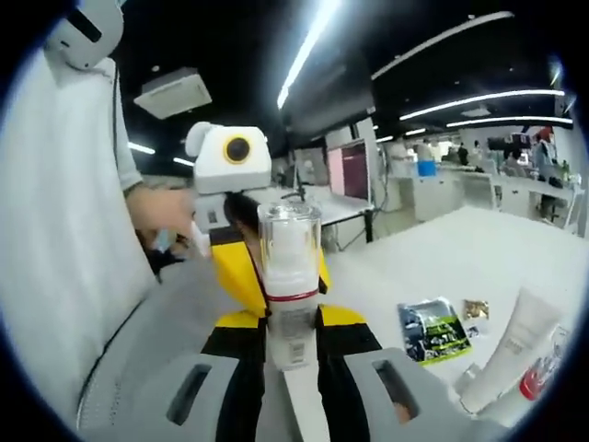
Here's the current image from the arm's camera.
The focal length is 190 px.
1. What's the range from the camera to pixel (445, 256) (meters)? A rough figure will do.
about 0.44 meters
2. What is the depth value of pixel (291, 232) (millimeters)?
about 84 millimeters
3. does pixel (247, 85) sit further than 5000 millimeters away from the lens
nope
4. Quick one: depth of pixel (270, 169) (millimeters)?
about 194 millimeters
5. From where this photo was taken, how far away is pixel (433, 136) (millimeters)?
about 3483 millimeters
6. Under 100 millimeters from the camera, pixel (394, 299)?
nope
